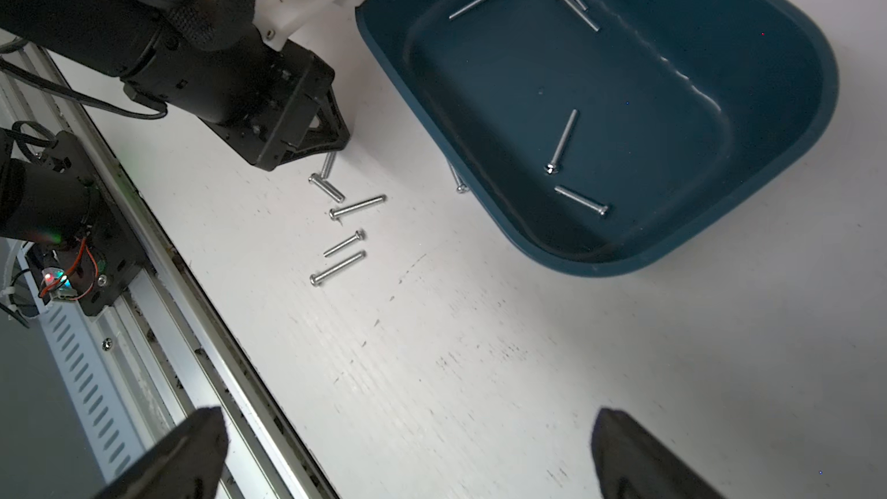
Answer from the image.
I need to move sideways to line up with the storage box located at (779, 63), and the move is nineteen centimetres right.
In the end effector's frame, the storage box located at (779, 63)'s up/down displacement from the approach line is six centimetres up.
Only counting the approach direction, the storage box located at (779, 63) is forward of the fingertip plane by fourteen centimetres.
